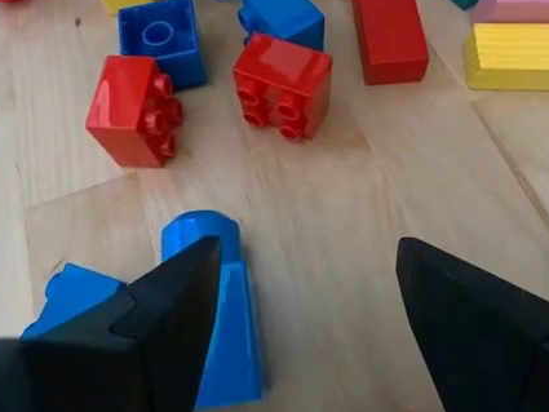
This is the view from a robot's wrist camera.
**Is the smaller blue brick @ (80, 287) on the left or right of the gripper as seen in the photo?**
The answer is left.

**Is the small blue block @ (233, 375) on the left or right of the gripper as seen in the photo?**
The answer is left.

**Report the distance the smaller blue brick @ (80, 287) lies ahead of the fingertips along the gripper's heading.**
Something like 8 millimeters.

